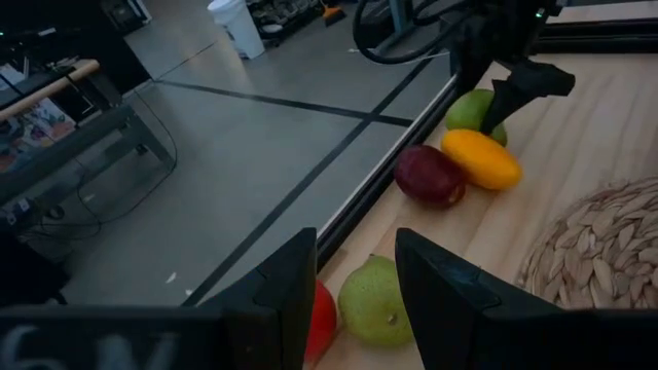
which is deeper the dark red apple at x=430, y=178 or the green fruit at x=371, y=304 The dark red apple
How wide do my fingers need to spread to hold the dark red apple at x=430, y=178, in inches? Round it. 3 in
